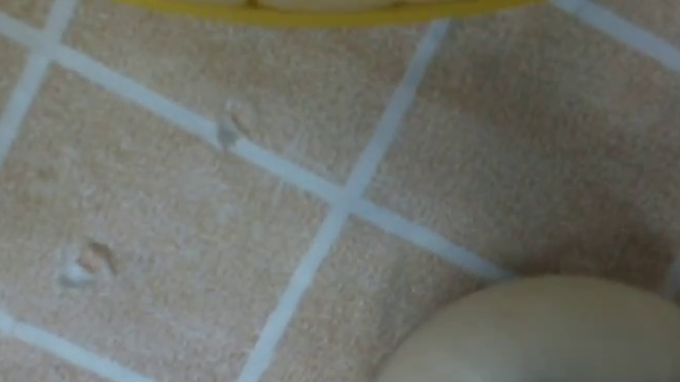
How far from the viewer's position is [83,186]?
137mm

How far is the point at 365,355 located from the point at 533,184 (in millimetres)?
36

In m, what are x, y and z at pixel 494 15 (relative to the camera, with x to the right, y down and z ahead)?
(0.022, -0.025, 0.140)

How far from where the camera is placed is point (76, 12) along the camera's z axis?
0.133 meters

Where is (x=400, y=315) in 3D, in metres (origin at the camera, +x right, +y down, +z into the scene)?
(0.009, 0.019, 0.146)

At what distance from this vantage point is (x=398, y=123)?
14.1 centimetres

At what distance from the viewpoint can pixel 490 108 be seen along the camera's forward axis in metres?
0.142

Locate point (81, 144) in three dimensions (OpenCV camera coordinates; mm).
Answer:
(-38, -7, 136)

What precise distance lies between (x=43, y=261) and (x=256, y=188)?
34 millimetres

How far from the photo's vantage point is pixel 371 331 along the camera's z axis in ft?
0.477

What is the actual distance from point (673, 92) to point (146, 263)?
3.20 inches

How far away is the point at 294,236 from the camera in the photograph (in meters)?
0.142

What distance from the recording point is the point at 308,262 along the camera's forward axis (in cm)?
14.3

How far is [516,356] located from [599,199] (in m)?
0.036

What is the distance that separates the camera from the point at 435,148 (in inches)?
5.60

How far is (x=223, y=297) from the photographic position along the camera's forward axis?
0.465 feet
